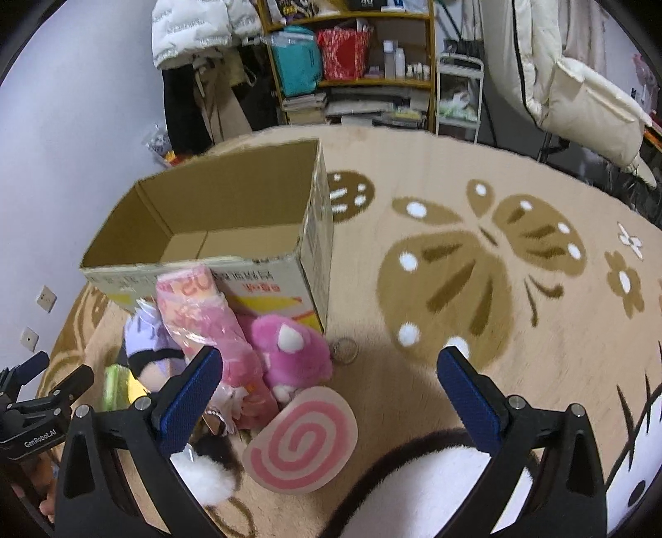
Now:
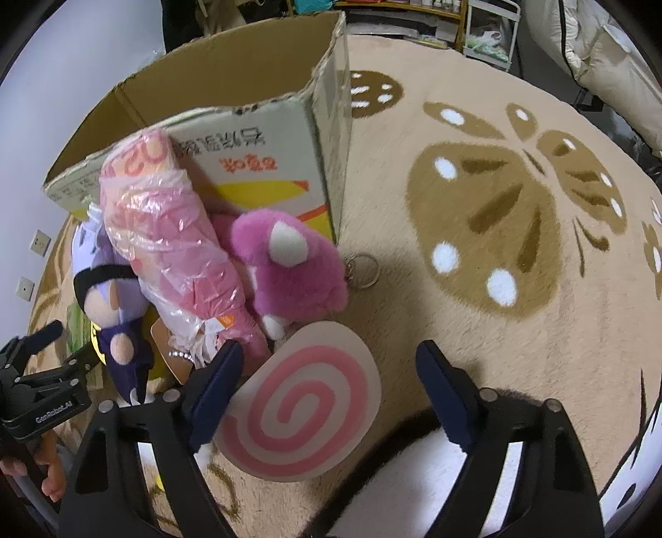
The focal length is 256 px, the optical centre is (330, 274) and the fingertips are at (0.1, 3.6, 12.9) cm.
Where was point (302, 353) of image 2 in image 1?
[303, 406]
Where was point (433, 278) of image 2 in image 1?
[399, 350]
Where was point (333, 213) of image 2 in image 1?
[320, 314]
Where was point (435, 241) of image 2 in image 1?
[400, 323]
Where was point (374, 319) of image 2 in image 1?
[354, 384]
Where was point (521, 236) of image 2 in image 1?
[473, 305]
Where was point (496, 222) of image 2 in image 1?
[450, 299]
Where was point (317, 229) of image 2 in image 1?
[309, 325]
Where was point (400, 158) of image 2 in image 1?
[372, 257]
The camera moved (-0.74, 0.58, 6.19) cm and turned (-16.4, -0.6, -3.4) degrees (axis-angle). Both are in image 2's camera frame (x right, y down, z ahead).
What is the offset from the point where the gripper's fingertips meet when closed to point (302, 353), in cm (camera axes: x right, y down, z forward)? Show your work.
In image 1: (303, 406)
Lens distortion: too large to triangulate
Depth by eye ~ 9.8 cm
Right of the camera ~ -1.1 cm
Down from the camera ~ 3.2 cm
Offset = (right, down, depth) - fingertips = (-1.1, 3.2, 9.8) - (0.1, 3.6, 12.9) = (-1.2, -0.4, -3.1) cm
Between the fingers? maybe
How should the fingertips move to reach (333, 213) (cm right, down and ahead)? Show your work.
In image 1: (320, 314)
Lens distortion: small
Corrected for the turn = (320, 314) rotated by (16.4, 0.6, 3.4) degrees = (323, 240)
Disparity in y = 240 - 213 = 27 px
Pixels from centre = 240 - 274 = -34 px
Depth = (focal length * move down - pixels from centre * move ahead) / disparity = (256 * 0.58 - (-34) * 6.19) / 27 = (148.48 - (-210.46)) / 27 = 358.94 / 27 = 13.3 cm
Right of the camera = (x - centre x) * depth / focal length = (333 - 330) * 13.3 / 256 = 0.2 cm
Down from the camera = (y - centre y) * depth / focal length = (213 - 274) * 13.3 / 256 = -3.2 cm
Offset = (right, down, depth) - fingertips = (0.2, -3.2, 13.3) - (0.1, 3.6, 12.9) = (0.1, -6.8, 0.4) cm
Between the fingers? no
